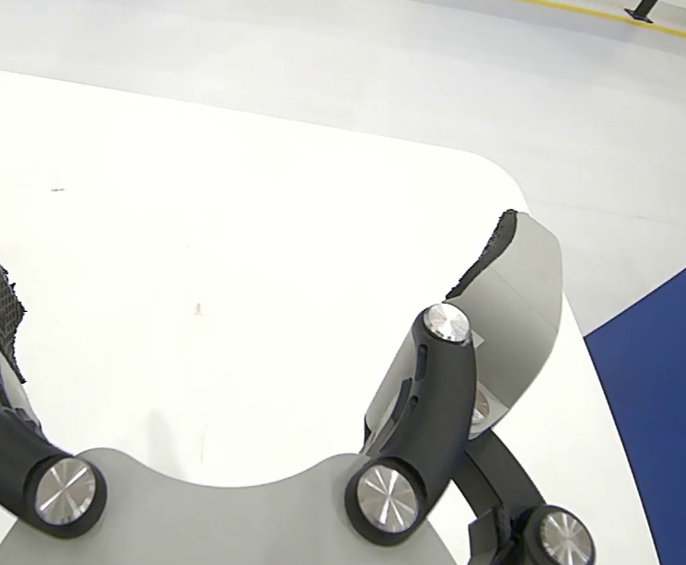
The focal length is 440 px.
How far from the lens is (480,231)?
43.3 centimetres

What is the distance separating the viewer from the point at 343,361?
0.324m

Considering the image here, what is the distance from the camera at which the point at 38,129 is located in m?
0.342

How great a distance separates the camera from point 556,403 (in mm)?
360

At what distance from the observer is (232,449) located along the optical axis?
0.272 metres

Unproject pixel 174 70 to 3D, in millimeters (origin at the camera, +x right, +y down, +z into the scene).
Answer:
(-609, -748, 1412)

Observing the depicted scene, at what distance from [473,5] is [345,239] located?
2.532 m

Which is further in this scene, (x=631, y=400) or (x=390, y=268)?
(x=631, y=400)

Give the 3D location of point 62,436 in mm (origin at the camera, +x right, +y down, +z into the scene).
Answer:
(-160, 91, 243)

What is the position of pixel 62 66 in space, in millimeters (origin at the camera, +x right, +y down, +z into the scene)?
(-975, -728, 1272)

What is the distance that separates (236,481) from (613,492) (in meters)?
0.244

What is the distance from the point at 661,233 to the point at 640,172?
0.305m

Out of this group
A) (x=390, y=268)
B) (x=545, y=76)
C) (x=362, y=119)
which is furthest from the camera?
(x=545, y=76)

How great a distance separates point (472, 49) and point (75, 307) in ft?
7.201

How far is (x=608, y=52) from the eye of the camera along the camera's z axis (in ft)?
7.757

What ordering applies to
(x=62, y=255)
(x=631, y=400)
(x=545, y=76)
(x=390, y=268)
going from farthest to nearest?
(x=545, y=76) → (x=631, y=400) → (x=390, y=268) → (x=62, y=255)

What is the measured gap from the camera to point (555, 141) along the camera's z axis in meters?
1.766

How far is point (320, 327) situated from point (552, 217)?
1.377 meters

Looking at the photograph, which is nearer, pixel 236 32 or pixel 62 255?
pixel 62 255

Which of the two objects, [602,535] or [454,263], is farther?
[454,263]

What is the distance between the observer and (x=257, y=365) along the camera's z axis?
0.990ft

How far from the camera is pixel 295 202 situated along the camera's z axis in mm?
386

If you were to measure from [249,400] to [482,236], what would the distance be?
10.25 inches
